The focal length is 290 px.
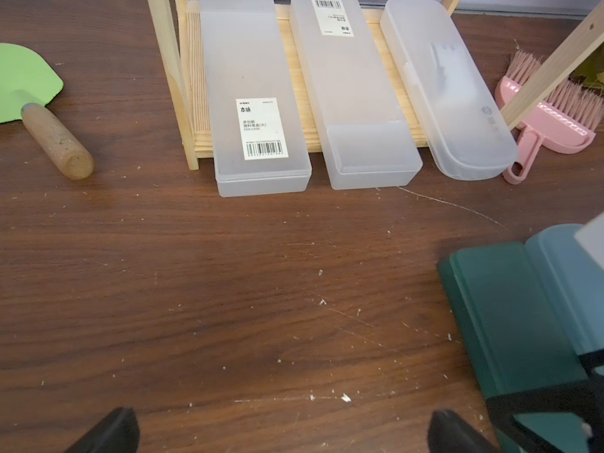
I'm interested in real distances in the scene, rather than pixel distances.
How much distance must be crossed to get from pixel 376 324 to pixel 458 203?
0.497 feet

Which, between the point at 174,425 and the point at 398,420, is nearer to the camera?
the point at 174,425

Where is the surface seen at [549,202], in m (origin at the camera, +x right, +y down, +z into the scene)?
(0.264, -0.023, 0.329)

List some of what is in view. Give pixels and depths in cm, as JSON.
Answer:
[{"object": "green case", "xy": [507, 320], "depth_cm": 23.1}]

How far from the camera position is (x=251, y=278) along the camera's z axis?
8.95 inches

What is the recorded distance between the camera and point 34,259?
20.2 cm

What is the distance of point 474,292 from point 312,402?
0.492ft

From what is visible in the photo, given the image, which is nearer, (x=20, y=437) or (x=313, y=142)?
(x=20, y=437)

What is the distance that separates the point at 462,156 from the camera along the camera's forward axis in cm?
27.0

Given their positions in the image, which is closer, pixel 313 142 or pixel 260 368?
pixel 260 368

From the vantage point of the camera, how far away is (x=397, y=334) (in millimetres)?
232

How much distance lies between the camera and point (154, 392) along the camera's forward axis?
18.2 centimetres

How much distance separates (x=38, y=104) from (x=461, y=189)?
1.299 feet

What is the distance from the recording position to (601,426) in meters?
0.125

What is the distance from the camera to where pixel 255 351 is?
0.672 feet

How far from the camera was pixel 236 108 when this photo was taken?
0.752ft

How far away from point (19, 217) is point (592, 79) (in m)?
0.638

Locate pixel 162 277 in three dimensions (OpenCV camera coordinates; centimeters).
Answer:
(-10.7, 3.7, 21.4)
